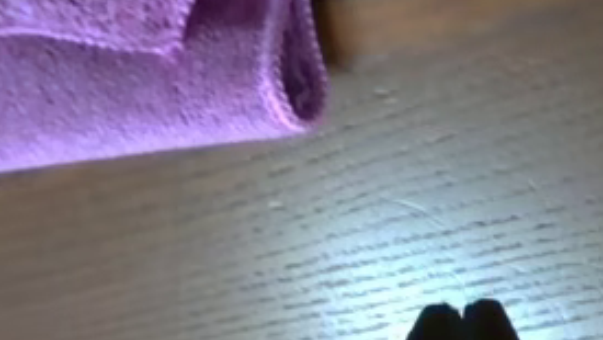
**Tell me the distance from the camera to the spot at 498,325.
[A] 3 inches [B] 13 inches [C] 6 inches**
[A] 3 inches

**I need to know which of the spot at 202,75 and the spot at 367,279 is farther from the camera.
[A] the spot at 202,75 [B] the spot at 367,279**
[B] the spot at 367,279

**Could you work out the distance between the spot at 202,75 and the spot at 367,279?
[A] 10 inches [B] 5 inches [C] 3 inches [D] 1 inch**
[C] 3 inches

